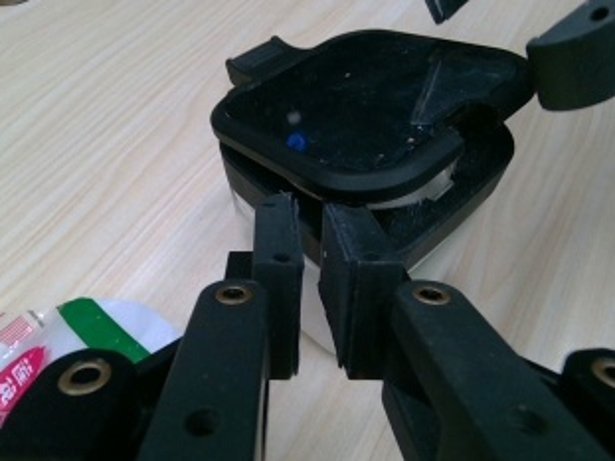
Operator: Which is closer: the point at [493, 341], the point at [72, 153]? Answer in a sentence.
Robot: The point at [493, 341] is closer.
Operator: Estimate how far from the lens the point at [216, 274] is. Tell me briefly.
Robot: Approximately 20 cm.
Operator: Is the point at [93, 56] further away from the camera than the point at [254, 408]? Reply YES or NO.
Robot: YES.
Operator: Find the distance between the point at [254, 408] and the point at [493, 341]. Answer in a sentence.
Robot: It's about 3 cm.
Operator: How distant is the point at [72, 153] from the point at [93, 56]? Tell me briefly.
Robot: About 10 cm apart.
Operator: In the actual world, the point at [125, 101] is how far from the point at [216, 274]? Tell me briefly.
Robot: Somewhere around 15 cm.
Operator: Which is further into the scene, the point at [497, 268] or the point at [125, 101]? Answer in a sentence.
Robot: My answer is the point at [125, 101].
